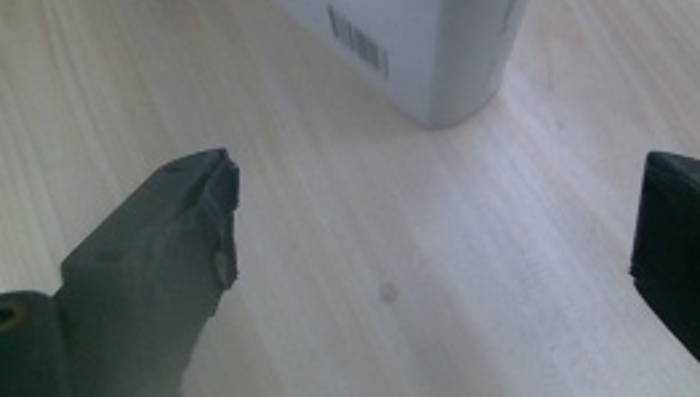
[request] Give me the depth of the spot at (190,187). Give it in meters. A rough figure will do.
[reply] ~0.08 m.
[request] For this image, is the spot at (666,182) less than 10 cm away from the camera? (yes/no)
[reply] Yes.
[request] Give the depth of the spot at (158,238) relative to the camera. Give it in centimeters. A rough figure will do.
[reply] ~7 cm.
